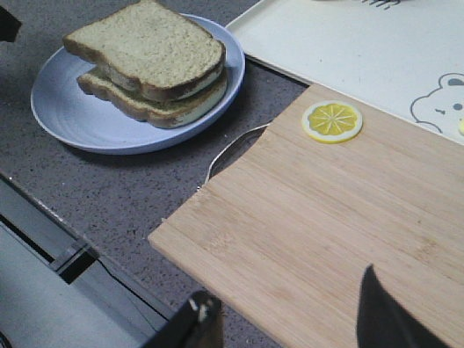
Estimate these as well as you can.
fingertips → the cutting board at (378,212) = 25.3 centimetres.
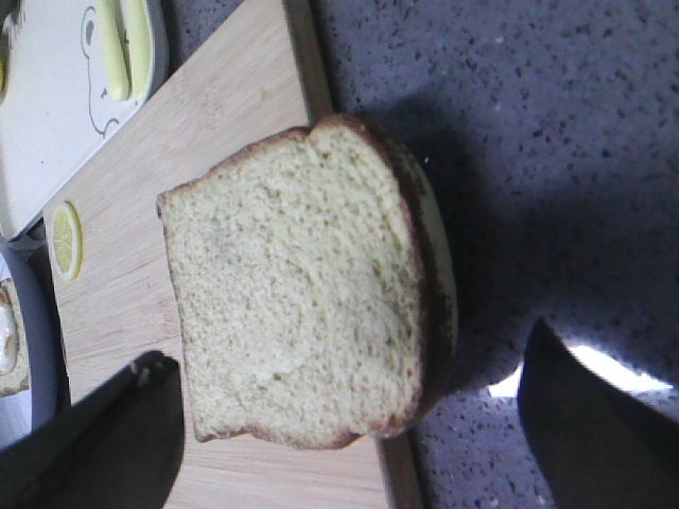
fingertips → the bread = 6.9 centimetres.
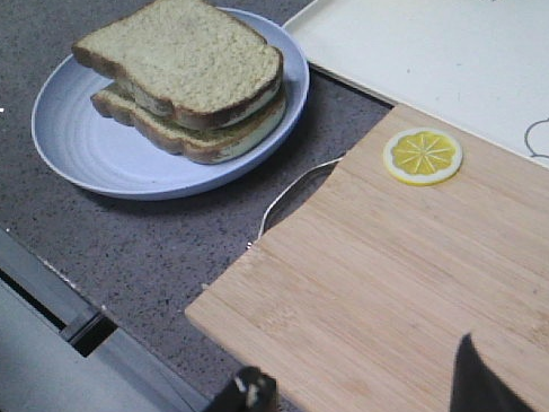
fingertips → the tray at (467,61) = 44.4 centimetres.
